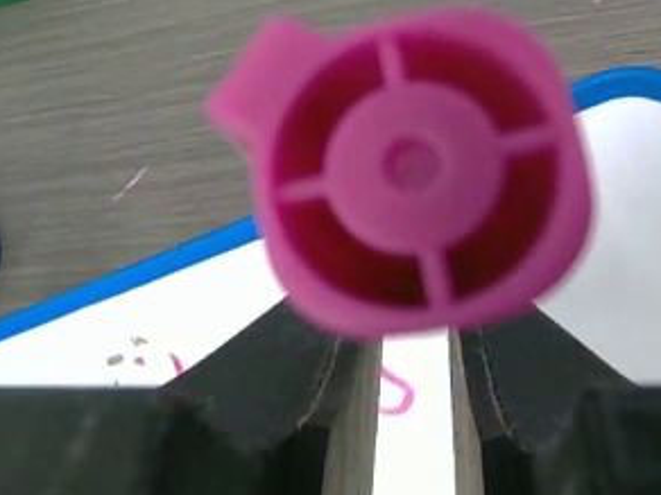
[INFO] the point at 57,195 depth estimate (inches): 19.7
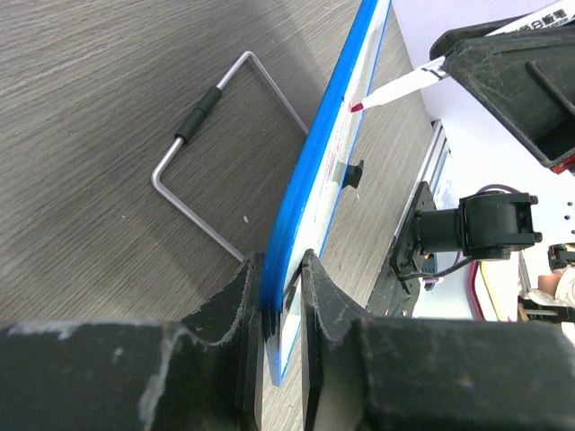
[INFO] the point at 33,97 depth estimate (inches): 6.8
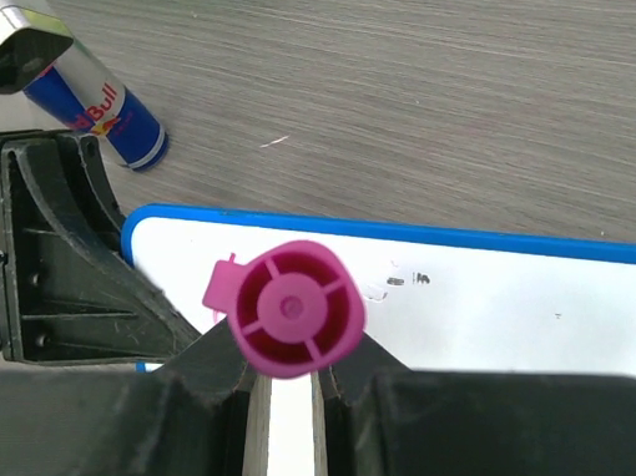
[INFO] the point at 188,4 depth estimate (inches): 18.1
